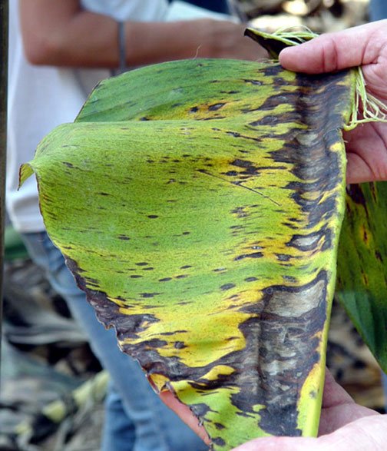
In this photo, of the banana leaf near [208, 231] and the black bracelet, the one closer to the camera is the banana leaf.
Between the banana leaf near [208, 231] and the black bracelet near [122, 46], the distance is 58.9 cm.
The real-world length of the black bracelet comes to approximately 6.0 cm.
